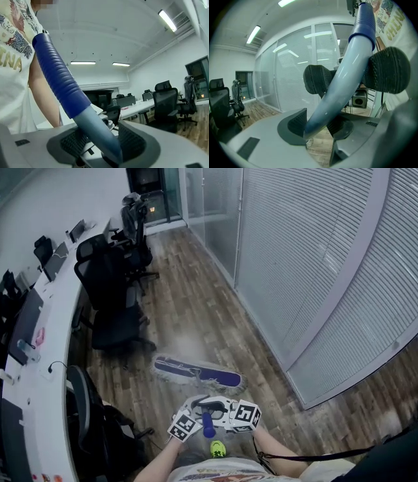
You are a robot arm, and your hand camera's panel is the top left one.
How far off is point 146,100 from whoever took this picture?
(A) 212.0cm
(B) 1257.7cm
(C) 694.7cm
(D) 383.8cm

A

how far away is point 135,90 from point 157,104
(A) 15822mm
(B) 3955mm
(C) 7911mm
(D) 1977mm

B

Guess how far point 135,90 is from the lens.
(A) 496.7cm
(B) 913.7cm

A

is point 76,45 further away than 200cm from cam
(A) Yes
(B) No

A

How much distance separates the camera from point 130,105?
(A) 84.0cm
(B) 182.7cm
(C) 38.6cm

B

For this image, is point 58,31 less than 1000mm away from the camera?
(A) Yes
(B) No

B

